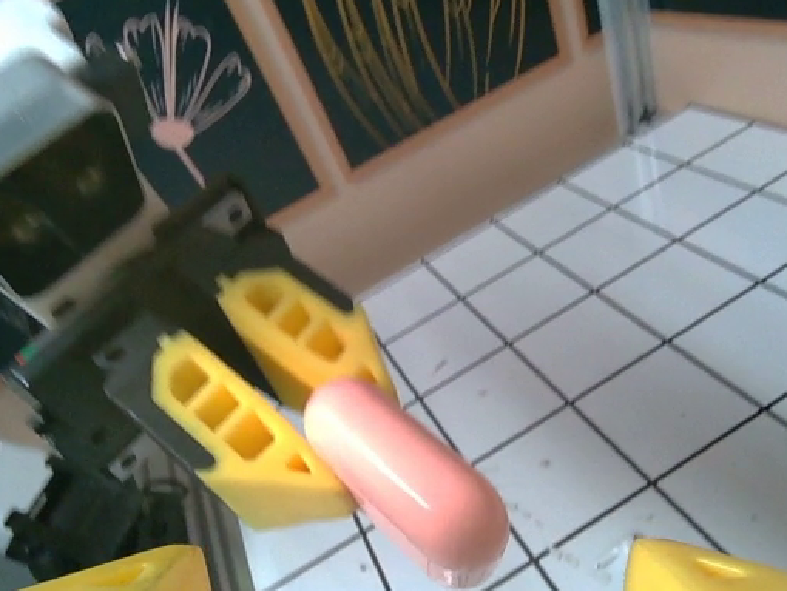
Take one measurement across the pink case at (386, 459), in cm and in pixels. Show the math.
Real size ≈ 5.8 cm
Edges: (315, 393), (496, 563)
Size in the image = √((496 - 315)² + (563 - 393)²) = 248 px
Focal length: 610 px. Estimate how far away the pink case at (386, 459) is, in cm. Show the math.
Depth = focal length · real size / size in the image = 610 · 5.8 / 248 = 14.3 cm
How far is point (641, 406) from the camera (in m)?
0.48
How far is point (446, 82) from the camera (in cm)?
73.3
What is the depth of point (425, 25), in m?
0.69
